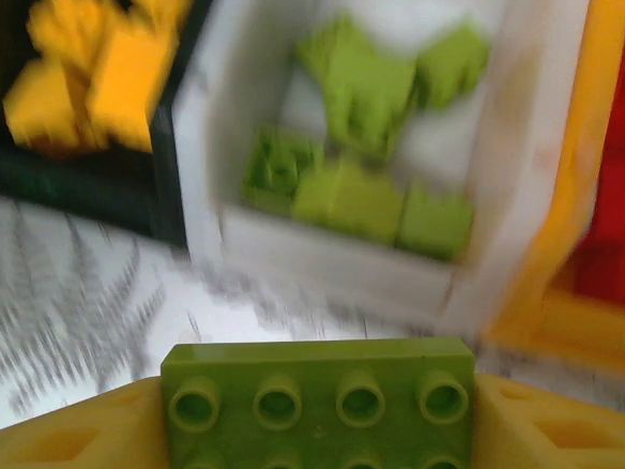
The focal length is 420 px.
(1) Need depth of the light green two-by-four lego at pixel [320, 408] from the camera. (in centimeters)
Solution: It's about 8.1 cm away.
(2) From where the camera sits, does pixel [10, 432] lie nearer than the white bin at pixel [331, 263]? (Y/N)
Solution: Y
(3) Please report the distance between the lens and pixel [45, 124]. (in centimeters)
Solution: Looks like 19.7 cm.
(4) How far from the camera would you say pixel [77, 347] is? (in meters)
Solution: Close to 0.206 m.
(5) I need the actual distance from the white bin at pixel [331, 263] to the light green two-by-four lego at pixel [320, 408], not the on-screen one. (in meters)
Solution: Best guess: 0.085 m.
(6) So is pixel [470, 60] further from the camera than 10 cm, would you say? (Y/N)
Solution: Y
